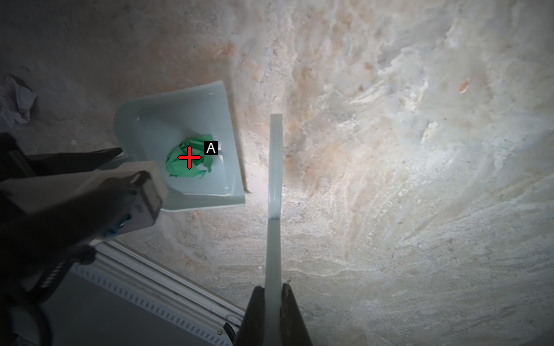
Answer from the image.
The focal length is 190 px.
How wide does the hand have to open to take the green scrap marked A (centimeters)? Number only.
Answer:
4.9
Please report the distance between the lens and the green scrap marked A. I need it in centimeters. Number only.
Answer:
21.8
